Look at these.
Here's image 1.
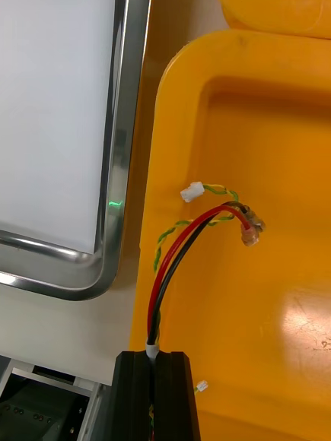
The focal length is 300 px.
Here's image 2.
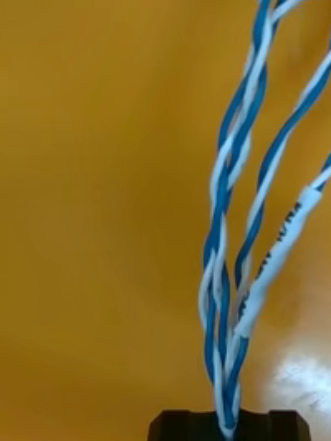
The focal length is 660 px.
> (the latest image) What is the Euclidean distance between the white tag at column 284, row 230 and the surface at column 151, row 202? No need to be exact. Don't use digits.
twenty-three millimetres
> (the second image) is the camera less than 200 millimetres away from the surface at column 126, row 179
yes
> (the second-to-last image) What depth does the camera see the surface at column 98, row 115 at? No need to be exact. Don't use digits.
one hundred eighty-three millimetres
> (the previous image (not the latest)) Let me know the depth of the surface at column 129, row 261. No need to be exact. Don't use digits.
two hundred twenty-six millimetres
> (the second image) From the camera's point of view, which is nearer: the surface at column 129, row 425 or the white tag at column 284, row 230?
the white tag at column 284, row 230
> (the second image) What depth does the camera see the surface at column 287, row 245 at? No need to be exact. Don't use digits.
one hundred twelve millimetres
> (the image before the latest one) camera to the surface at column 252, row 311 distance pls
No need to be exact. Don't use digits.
two hundred twenty-four millimetres
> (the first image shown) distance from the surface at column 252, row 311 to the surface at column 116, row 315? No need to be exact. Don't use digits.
one hundred eight millimetres
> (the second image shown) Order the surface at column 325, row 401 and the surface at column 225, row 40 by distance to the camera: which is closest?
the surface at column 225, row 40
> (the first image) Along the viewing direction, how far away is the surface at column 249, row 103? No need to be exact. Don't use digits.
one hundred seventy-one millimetres
